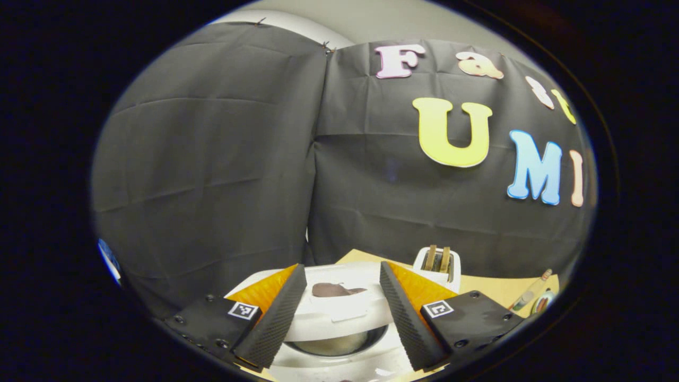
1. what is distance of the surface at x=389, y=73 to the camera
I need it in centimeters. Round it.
Roughly 54cm from the viewpoint.
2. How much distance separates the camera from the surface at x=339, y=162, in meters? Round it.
The camera is 0.73m from the surface at x=339, y=162.
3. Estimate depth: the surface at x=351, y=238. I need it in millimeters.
748mm.
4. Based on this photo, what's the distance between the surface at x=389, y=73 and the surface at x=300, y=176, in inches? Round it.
About 26in, straight-line.
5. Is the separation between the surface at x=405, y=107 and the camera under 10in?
No
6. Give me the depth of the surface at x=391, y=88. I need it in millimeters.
Close to 553mm.
